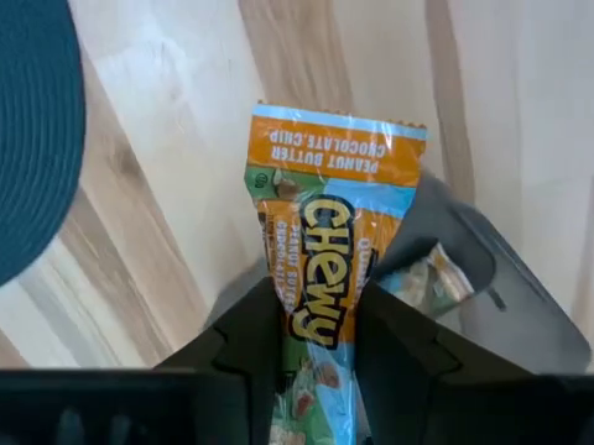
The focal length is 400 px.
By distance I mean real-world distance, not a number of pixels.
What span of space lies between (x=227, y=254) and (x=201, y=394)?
244 millimetres

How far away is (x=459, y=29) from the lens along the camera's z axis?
0.686ft

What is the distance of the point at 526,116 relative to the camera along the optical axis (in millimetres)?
230

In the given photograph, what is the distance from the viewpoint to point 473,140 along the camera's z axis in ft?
0.776

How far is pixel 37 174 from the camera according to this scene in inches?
9.77

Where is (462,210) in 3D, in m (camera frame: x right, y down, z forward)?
(0.105, -0.007, 0.259)

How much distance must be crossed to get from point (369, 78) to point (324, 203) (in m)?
0.160

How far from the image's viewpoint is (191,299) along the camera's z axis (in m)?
0.296

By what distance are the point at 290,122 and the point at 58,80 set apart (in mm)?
201

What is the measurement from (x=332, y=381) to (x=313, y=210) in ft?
0.125

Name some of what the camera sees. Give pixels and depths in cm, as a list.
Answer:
- grey bin (500, 291): 28.0 cm
- grey plastic tray (525, 308): 27.8 cm
- orange-and-blue wrapped chewy granola bar (328, 235): 8.4 cm

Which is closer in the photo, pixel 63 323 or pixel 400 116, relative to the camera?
pixel 400 116

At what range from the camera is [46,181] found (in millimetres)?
250

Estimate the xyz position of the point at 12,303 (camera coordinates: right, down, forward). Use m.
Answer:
(-0.223, 0.063, 0.301)

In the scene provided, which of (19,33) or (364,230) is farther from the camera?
(19,33)

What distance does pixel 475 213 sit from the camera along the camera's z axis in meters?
0.259

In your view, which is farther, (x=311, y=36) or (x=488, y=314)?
(x=488, y=314)

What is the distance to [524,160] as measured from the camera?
0.242m
